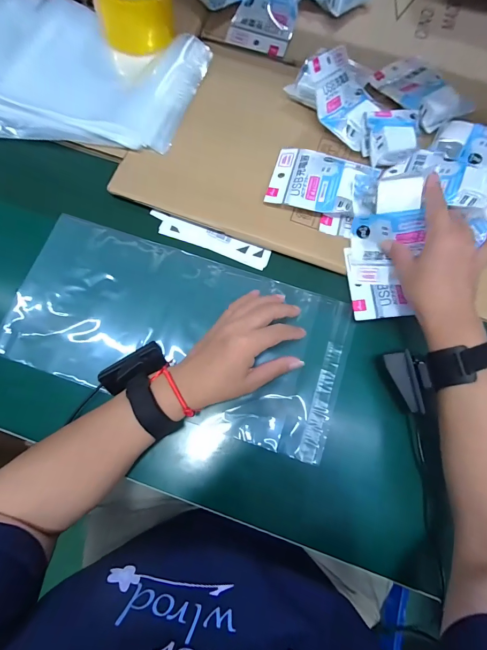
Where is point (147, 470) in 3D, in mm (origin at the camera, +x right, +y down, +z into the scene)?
(-105, 160, 348)

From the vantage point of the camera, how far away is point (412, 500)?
0.354 m

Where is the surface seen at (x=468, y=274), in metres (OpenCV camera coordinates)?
(0.223, -0.050, 0.328)

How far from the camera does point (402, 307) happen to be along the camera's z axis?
1.257 ft

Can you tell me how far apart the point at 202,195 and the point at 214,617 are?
570 millimetres

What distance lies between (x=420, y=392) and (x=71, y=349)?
39.4cm

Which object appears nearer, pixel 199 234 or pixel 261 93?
pixel 199 234

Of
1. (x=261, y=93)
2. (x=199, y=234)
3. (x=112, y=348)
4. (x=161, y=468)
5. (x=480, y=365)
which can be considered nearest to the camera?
(x=480, y=365)

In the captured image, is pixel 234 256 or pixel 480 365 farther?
pixel 234 256

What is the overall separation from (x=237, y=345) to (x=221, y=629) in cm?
22.2

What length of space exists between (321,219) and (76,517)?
0.436 m

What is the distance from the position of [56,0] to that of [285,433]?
71.4cm

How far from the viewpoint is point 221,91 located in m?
0.534

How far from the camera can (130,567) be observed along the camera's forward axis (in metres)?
0.236

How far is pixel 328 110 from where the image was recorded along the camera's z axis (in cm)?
47.0

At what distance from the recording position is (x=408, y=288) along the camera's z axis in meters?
0.350

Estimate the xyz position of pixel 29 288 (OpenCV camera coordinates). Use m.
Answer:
(-0.274, -0.046, 0.414)

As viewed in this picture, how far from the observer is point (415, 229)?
38.6 centimetres

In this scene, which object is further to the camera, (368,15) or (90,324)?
(368,15)

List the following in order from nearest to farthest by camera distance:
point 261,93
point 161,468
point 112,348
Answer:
1. point 161,468
2. point 112,348
3. point 261,93

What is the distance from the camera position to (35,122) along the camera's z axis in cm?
47.2

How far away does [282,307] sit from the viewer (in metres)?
0.359

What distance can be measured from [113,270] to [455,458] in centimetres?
43.1
